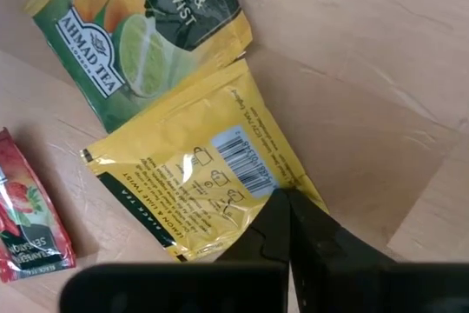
1. Robot, how far up or down in your own frame do you need to shift to line up with the yellow sachet @ [192, 182] in m? Use a full sentence.
Viewed through the wrist-mounted camera, the yellow sachet @ [192, 182] is displaced vertically from the gripper's boresight by 0.009 m up.
2. Should the end effector go left or right so it's aligned with the yellow sachet @ [192, 182]? Use a full sentence.
With the gripper as reference, the yellow sachet @ [192, 182] sits to the left.
3. In this picture, how far from the camera is the yellow sachet @ [192, 182] in m? Use a full sentence.
In camera coordinates, the yellow sachet @ [192, 182] has a depth of 0.106 m.
